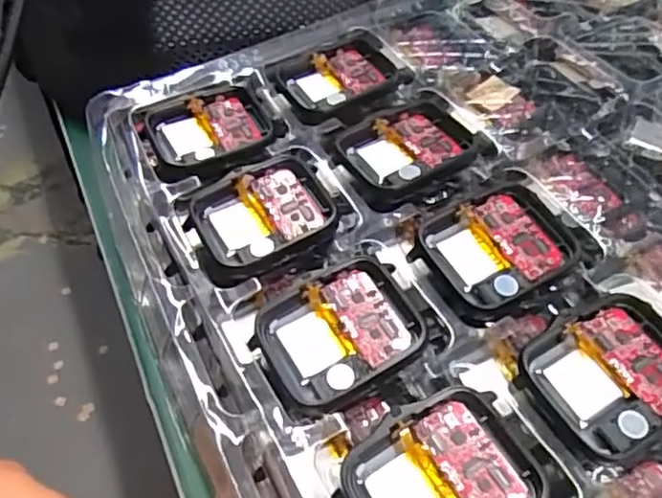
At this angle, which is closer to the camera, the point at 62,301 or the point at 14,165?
the point at 62,301

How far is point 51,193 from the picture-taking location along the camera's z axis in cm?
134.9

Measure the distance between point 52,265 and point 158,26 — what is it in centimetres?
98.4

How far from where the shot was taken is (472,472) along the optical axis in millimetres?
156

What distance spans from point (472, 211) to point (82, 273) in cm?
110.7

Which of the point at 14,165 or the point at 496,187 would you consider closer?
the point at 496,187

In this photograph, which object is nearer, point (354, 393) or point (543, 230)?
point (354, 393)

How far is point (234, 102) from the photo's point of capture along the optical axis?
0.249 meters

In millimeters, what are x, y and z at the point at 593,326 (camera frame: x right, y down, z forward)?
(74, 22, 178)

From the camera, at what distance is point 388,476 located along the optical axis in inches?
6.25

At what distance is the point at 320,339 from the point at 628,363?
0.086m

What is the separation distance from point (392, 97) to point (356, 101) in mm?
14

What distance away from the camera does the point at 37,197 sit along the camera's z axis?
4.340ft

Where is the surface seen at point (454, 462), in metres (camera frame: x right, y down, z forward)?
(0.031, 0.053, 0.158)

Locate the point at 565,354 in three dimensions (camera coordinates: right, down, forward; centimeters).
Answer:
(6.6, 3.0, 17.8)

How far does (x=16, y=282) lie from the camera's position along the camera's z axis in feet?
3.873

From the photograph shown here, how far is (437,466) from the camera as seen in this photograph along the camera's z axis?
0.517 ft

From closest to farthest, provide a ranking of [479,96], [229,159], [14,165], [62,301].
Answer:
1. [229,159]
2. [479,96]
3. [62,301]
4. [14,165]

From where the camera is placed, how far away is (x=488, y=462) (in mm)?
156

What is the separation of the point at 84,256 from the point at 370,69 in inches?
42.47

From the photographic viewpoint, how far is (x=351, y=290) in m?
0.189

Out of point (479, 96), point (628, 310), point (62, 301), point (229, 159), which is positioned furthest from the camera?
point (62, 301)

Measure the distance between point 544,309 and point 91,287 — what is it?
1110mm
